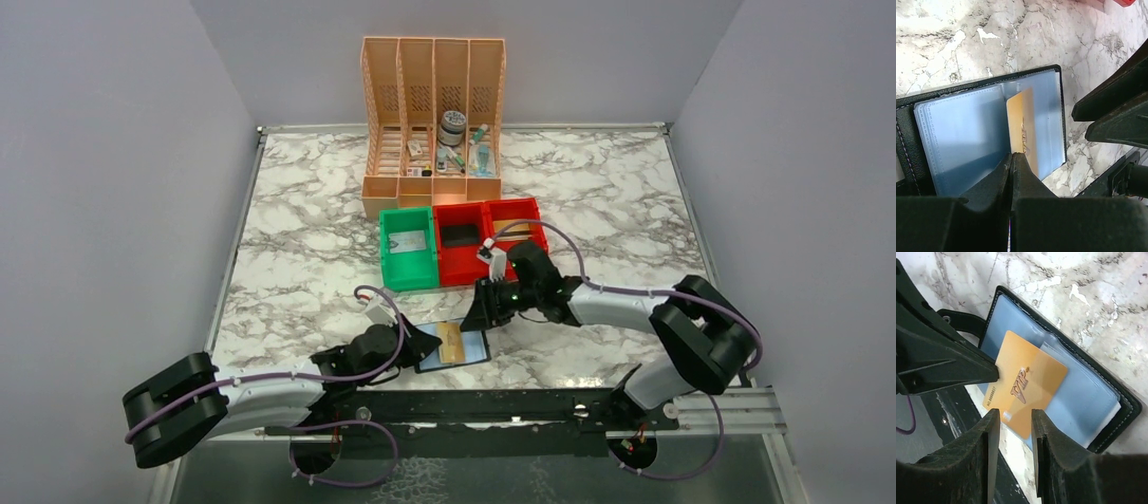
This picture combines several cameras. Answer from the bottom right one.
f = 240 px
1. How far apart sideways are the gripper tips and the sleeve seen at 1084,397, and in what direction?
4.6 cm right
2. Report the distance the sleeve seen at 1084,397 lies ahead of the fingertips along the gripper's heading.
1.3 cm
